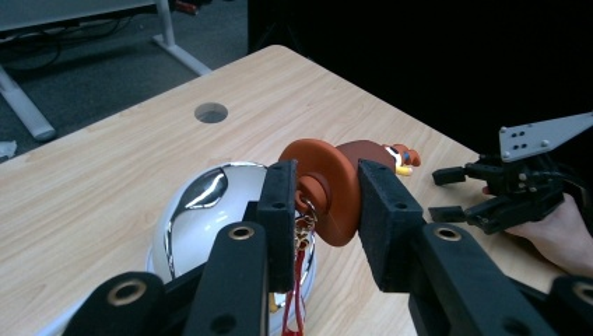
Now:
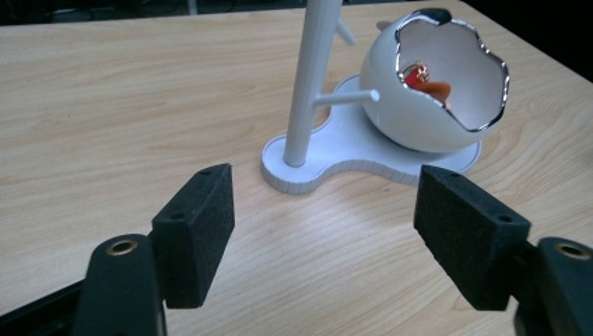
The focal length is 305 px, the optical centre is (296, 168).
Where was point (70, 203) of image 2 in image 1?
out of view
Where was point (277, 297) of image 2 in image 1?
out of view
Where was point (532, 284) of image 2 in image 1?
on the gripper
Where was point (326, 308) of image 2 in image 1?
out of view
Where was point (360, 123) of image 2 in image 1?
hidden
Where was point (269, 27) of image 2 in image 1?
[58, 170]
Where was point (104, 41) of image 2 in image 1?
out of view
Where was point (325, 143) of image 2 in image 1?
out of view
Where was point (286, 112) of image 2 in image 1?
hidden
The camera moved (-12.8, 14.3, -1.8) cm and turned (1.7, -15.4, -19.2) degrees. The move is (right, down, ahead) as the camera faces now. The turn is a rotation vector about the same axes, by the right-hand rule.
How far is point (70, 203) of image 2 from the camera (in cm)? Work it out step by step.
In image 1: out of view, so can't triangulate
Depth by eye ≈ 23.0 cm
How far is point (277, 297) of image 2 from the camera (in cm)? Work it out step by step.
In image 1: out of view, so can't triangulate
Depth by eye ≈ 21.1 cm
